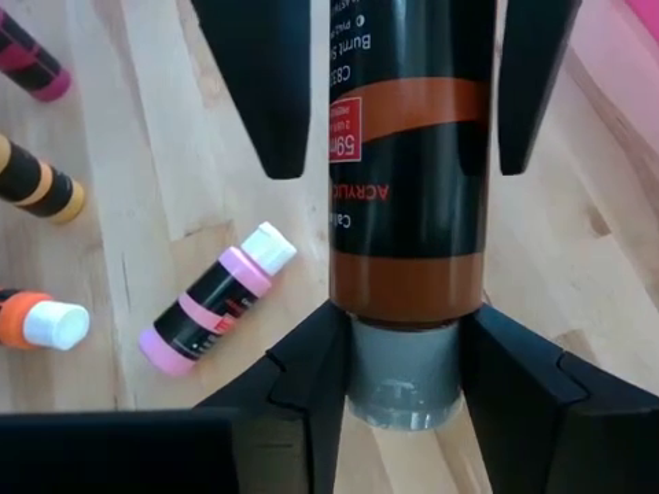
How far is point (610, 257) from me, looking through this camera? In inches, please. A rough figure will do.
Answer: About 10 inches from the camera.
Please report the distance between the lens and point (146, 301). In inches, please. A rough figure will do.
Answer: 12 inches, roughly.
Which is at less depth: point (268, 400) or point (70, 395)?
Answer: Point (268, 400) is nearer.
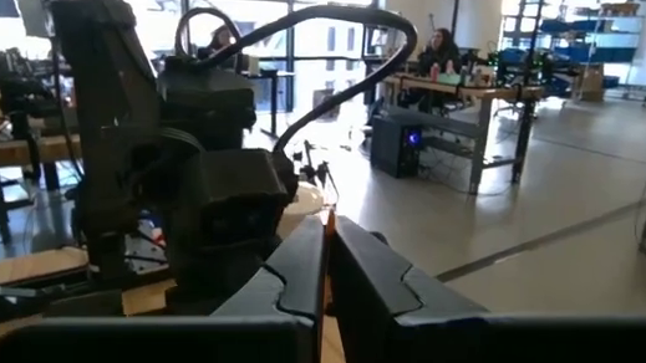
How far is point (566, 228) from me, looking through this camera? In inches, please. A rough figure will do.
Answer: About 112 inches from the camera.
Please report the distance between the lens and point (517, 270). In inches, please. A rough figure will do.
Answer: 92 inches, roughly.
Which is at less depth: point (342, 204) or point (645, 134)?
Answer: Point (342, 204) is nearer.
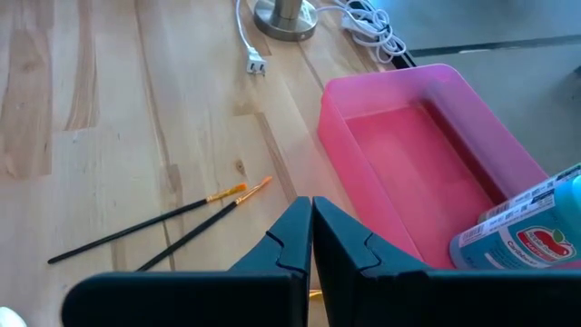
How far is point (310, 193) from me, looking through this camera? In inches, please. A rough figure will do.
Answer: About 12 inches from the camera.
Please report the distance between the lens and point (38, 94). In inches, please. A rough figure will do.
Answer: 12 inches, roughly.
Which is at less depth: point (164, 285) or point (181, 41)?
Answer: Point (164, 285) is nearer.
